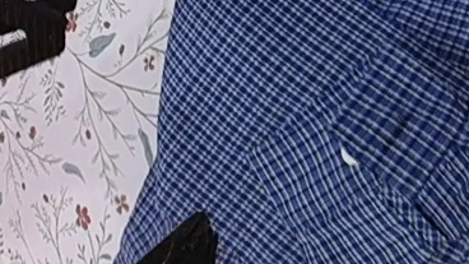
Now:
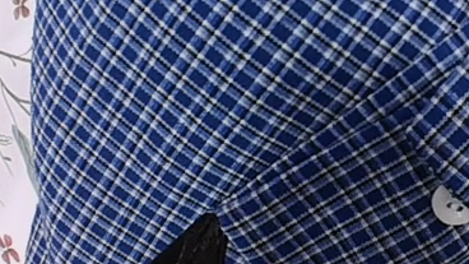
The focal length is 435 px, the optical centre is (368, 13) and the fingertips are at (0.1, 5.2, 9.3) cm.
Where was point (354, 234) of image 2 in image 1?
[310, 167]
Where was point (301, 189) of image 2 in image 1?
[289, 144]
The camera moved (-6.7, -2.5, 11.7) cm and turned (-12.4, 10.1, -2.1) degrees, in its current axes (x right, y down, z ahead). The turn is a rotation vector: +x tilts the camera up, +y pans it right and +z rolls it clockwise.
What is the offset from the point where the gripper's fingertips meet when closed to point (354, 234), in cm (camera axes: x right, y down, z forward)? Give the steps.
In image 1: (310, 167)
Lens distortion: noticeable, but triangulation still works here
Corrected for the turn = (310, 167) rotated by (12.4, -10.1, 2.1) degrees = (230, 67)
Parallax in y = 67 − 234 = -167 px
Pixels from centre = 67 − 13 = 54 px
Depth = (focal length × move down − pixels from centre × move ahead) / parallax = (435 × (-2.5) − 54 × 11.7) / (-167) = (-1087.5 − 631.8) / (-167) = -1719.3 / (-167) = 10.3 cm
Right of the camera ≈ -0.3 cm
Down from the camera ≈ 5.7 cm
Offset = (right, down, depth) − fingertips = (-0.3, 5.7, 10.3) − (0.1, 5.2, 9.3) = (-0.4, 0.5, 1.0) cm
Would the fingertips close on that exact spot? maybe
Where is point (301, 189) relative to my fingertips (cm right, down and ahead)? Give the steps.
In image 1: (289, 144)
Lens distortion: noticeable, but triangulation still works here
Corrected for the turn = (289, 144) rotated by (12.4, -10.1, 2.1) degrees = (208, 45)
Parallax in y = 45 − 189 = -144 px
Pixels from centre = 45 − 13 = 32 px
Depth = (focal length × move down − pixels from centre × move ahead) / parallax = (435 × (-2.5) − 32 × 11.7) / (-144) = (-1087.5 − 374.4) / (-144) = -1461.9 / (-144) = 10.2 cm
Right of the camera ≈ -1.7 cm
Down from the camera ≈ 4.4 cm
Offset = (right, down, depth) − fingertips = (-1.7, 4.4, 10.2) − (0.1, 5.2, 9.3) = (-1.8, -0.8, 0.9) cm
Would the fingertips close on that exact spot? maybe
